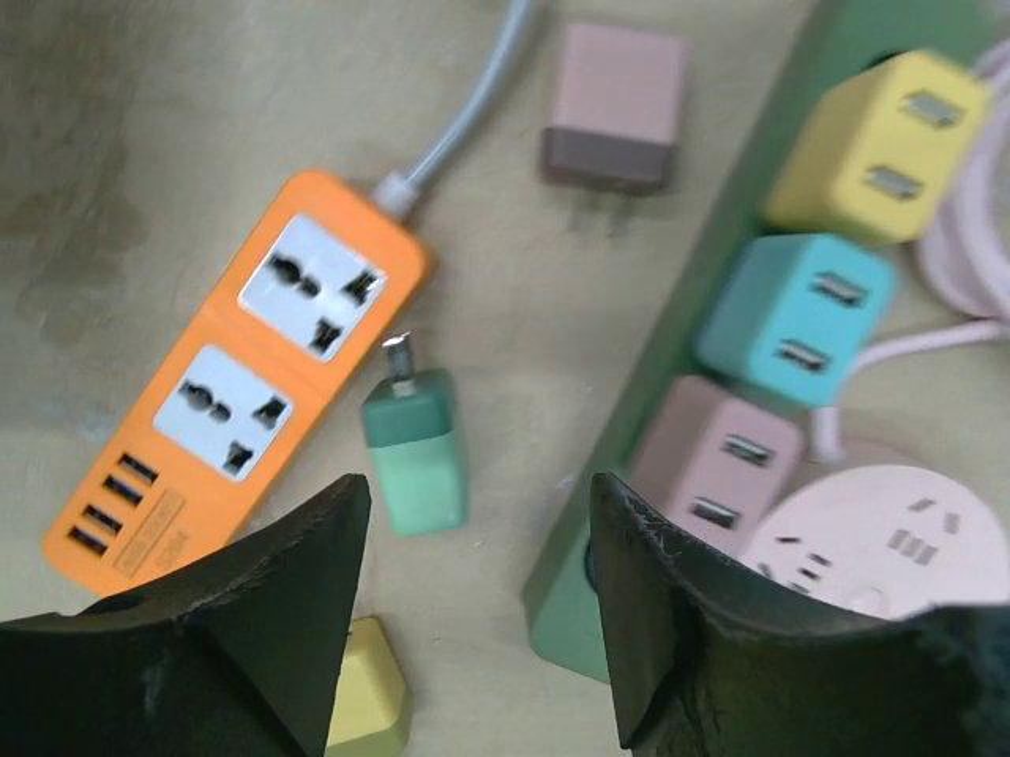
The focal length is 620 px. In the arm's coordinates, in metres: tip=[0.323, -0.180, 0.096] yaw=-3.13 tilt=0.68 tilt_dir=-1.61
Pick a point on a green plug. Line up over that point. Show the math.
Green plug: at (407, 413)
Where the gripper would land: (479, 416)
Gap right in the image: about -0.022 m
Gap up in the image: about 0.010 m
Image right, in the arm's axes = (cos(yaw), sin(yaw)) = (cos(-3.13), sin(-3.13)) = (-1.000, -0.012)
Image up, in the arm's axes = (-sin(yaw), cos(yaw)) = (0.012, -1.000)
Move = gap right * image right + gap up * image up = -0.022 * (-1.000, -0.012) + 0.010 * (0.012, -1.000) = (0.022, -0.010) m
Goal = tip + move = (0.323, -0.180) + (0.022, -0.010) = (0.345, -0.190) m
Length of the move = sqrt(0.022^2 + (-0.010)^2) = 0.024 m
Lined up before moving (within 0.02 m)? 0.024 >= 0.02, so no
